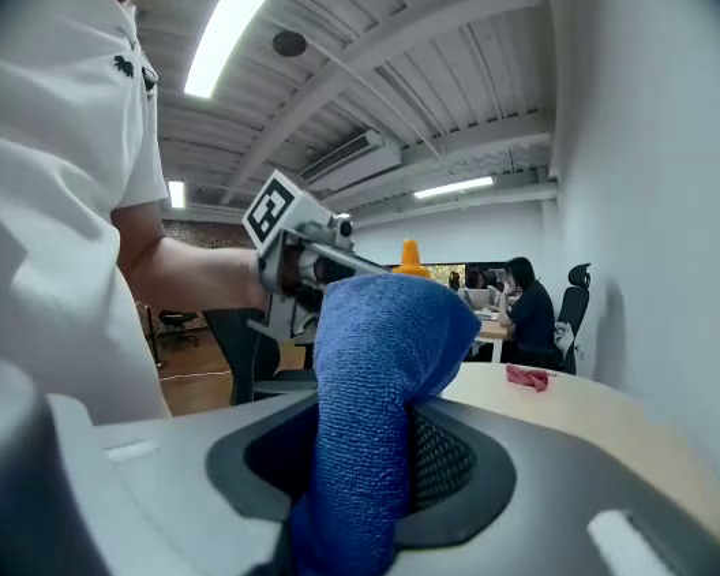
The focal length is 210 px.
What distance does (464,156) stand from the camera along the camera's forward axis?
224.7 cm

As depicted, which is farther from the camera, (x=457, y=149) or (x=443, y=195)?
(x=443, y=195)

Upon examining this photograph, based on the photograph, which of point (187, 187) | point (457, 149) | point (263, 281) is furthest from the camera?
point (187, 187)

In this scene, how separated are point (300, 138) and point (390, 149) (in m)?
1.180

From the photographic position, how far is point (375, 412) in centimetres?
7.9

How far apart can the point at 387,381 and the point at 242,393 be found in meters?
0.976

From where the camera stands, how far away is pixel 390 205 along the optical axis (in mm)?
4351

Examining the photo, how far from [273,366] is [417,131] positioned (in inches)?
94.70

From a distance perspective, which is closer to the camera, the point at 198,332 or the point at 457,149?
the point at 457,149

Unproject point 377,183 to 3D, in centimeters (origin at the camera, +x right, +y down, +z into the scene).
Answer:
(28.7, -178.6, 330.0)

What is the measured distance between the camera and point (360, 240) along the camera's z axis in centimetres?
543.6

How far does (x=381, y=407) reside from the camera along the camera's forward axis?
79mm

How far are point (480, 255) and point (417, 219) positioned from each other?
1566mm

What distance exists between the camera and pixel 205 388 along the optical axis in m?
1.899

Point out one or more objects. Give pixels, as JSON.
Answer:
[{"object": "blue cloth", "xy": [368, 436]}]

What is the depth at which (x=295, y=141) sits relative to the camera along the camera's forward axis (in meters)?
2.353

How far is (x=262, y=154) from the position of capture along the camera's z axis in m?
2.182

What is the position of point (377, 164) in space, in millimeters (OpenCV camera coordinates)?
(228, -1686, 2566)
